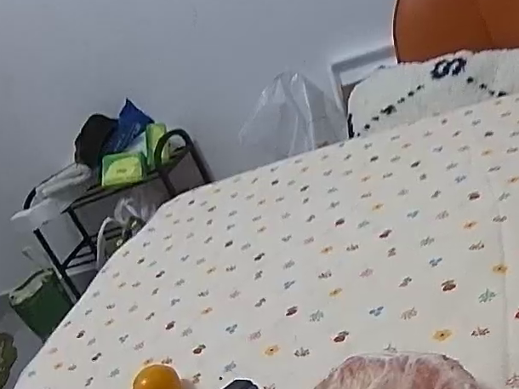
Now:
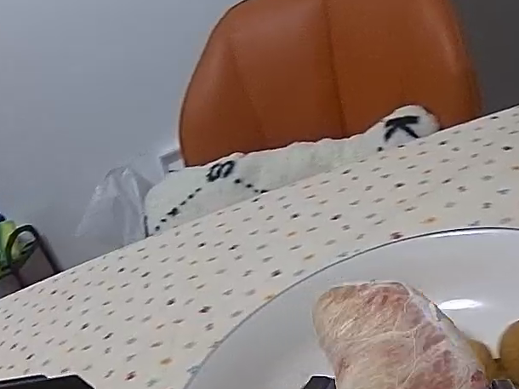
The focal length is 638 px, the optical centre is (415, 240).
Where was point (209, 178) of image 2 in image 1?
[434, 75]
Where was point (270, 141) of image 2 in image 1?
[501, 42]
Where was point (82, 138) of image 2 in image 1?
[246, 42]
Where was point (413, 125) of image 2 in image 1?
out of view
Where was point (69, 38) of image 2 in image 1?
out of view
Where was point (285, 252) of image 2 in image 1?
out of view
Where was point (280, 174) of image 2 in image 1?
out of view
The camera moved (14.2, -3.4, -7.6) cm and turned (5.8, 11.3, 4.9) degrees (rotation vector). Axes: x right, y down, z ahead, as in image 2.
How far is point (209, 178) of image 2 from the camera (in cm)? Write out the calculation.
In image 1: (434, 75)
Lens distortion: too large to triangulate
Estimated depth: about 85.6 cm
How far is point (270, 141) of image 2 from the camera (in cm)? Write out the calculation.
In image 1: (501, 42)
Lens distortion: too large to triangulate
Estimated depth: about 92.9 cm
